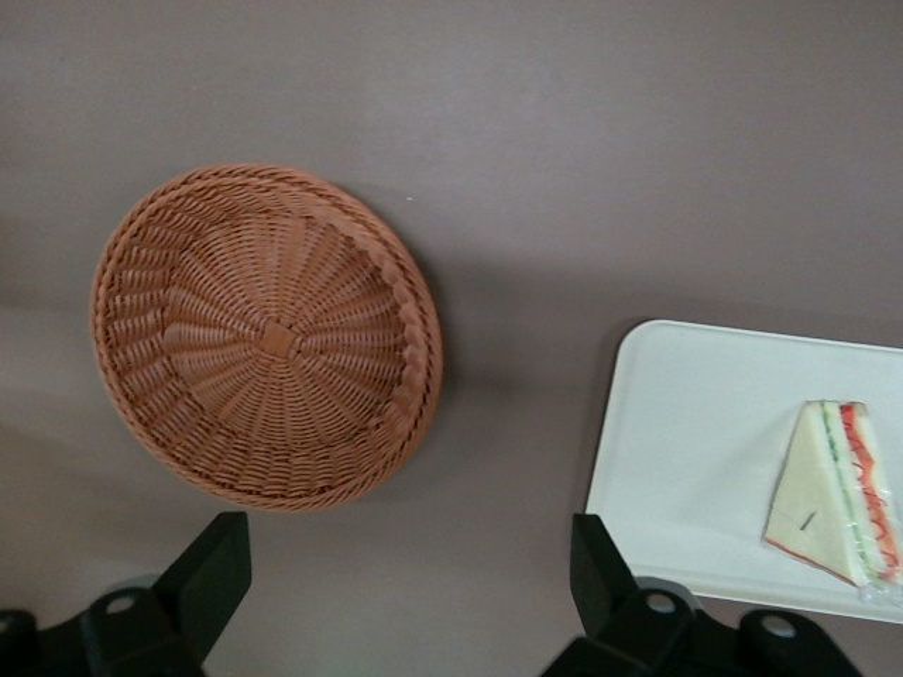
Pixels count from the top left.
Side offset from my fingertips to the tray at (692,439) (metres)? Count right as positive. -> +0.226
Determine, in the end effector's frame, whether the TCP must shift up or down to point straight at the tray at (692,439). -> down
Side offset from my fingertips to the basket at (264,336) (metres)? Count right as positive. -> -0.155
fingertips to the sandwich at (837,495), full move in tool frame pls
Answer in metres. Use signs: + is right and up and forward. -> [+0.315, -0.109, +0.249]
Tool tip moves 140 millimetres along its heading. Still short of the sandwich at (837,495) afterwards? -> Yep
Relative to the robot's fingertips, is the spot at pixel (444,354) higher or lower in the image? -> Higher
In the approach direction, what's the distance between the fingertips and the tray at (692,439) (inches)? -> 12.4
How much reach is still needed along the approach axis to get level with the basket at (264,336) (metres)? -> 0.328
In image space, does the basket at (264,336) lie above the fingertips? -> Yep
